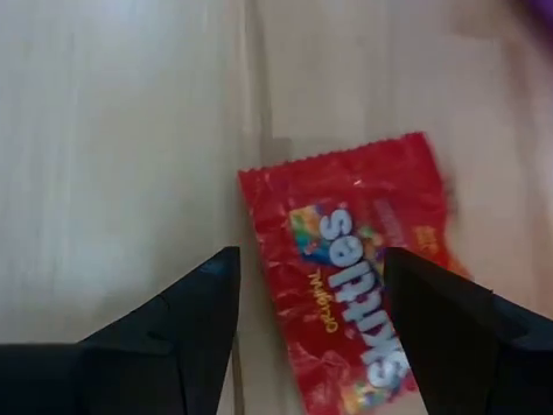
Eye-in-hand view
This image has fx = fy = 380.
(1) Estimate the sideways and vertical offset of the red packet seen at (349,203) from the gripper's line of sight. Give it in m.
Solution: Right: 0.010 meters; up: 0.013 meters
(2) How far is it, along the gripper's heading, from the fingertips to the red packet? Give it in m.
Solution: 0.018 meters
